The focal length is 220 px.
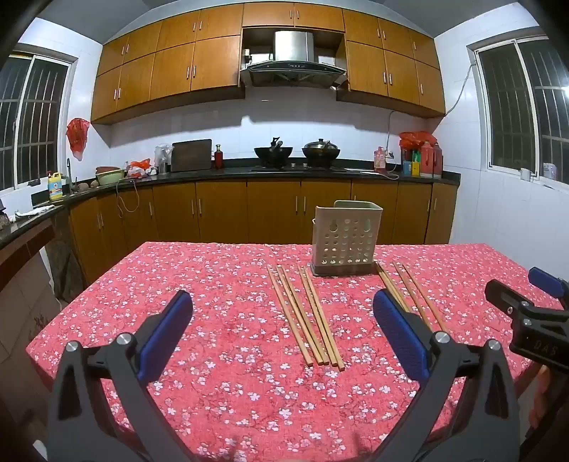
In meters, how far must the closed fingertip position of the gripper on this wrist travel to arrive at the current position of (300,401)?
0.152

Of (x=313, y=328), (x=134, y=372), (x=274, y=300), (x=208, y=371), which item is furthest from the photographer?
(x=274, y=300)

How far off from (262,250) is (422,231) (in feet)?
5.661

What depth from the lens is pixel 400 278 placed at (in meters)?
0.415

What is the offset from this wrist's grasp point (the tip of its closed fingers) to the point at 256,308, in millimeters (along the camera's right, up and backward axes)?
(-44, -89, -205)

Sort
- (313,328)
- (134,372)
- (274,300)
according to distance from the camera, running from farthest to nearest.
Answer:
1. (274,300)
2. (313,328)
3. (134,372)

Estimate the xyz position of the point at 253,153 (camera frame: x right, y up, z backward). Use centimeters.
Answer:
(-28.8, 74.0, -195.2)

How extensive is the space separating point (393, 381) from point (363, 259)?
0.276m

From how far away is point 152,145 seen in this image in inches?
72.77

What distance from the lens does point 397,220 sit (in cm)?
163.6

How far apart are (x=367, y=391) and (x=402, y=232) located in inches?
69.37

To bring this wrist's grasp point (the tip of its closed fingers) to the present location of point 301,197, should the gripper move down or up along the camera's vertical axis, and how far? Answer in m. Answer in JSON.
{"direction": "up", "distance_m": 0.278}

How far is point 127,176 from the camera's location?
175.3cm

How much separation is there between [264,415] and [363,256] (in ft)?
1.153

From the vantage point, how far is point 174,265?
1.508ft

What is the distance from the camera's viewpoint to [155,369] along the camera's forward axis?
63 millimetres

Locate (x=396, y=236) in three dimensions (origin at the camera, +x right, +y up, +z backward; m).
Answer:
(0.960, -0.038, -1.686)

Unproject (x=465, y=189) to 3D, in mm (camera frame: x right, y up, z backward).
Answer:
(1681, 389, -1478)

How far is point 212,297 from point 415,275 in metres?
0.425

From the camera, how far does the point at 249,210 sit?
5.082 feet

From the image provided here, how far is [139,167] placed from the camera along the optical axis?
179.8cm

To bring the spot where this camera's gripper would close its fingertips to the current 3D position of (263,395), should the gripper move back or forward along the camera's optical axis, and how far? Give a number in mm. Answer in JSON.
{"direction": "forward", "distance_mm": 56}

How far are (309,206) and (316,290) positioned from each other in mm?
1220

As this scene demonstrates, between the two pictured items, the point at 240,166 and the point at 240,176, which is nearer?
the point at 240,176

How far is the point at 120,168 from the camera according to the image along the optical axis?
73.76 inches

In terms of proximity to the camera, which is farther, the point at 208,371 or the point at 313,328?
the point at 313,328

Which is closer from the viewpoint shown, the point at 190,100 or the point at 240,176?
the point at 240,176
